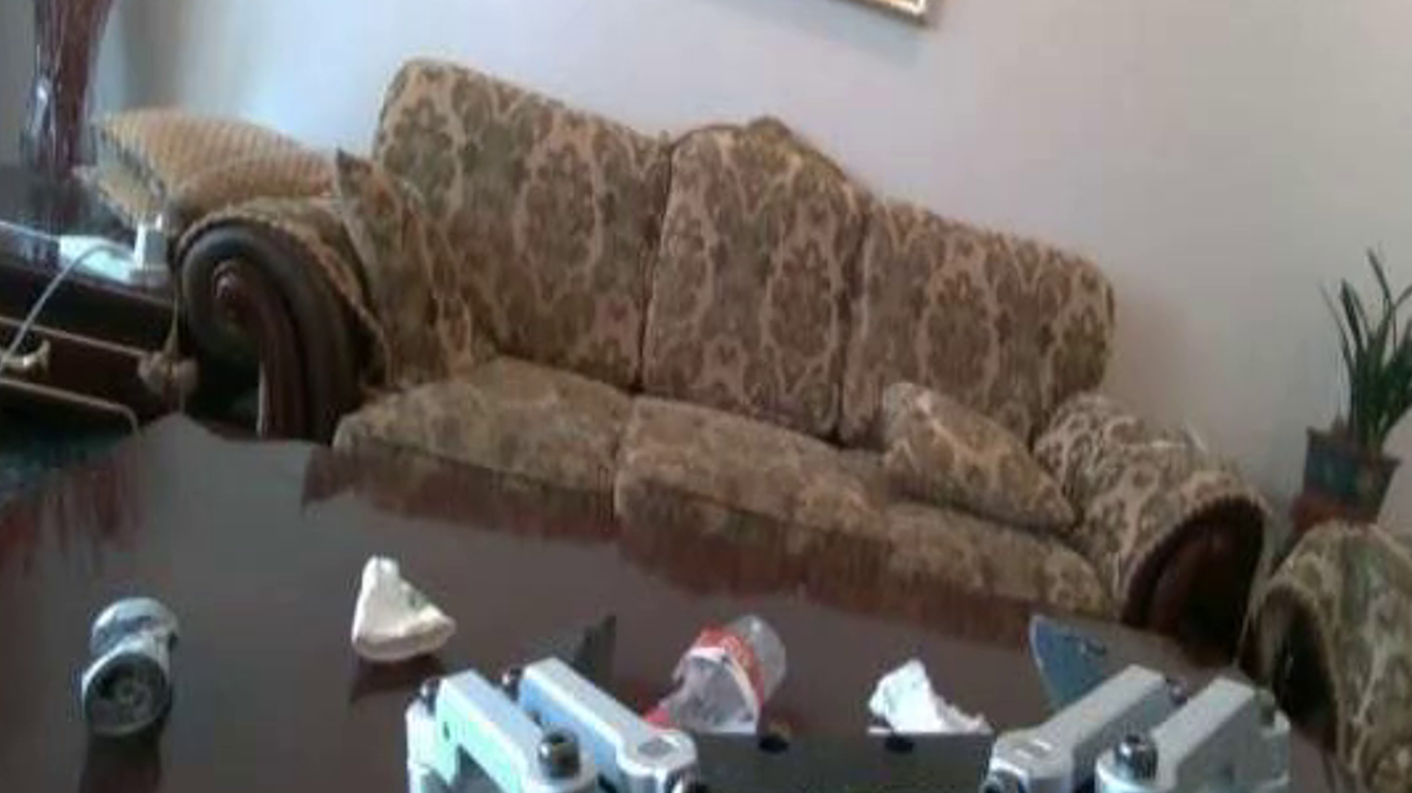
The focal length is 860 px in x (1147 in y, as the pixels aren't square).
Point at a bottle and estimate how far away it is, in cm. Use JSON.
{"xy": [731, 670], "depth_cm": 87.5}
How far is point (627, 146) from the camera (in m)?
2.31
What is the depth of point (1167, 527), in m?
1.83
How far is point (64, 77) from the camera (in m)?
2.17
